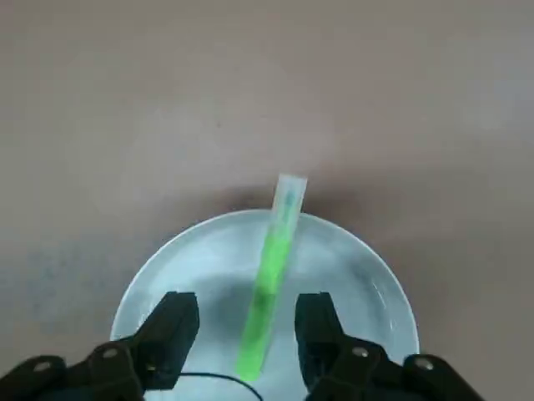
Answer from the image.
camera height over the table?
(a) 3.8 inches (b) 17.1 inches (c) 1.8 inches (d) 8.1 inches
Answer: (d) 8.1 inches
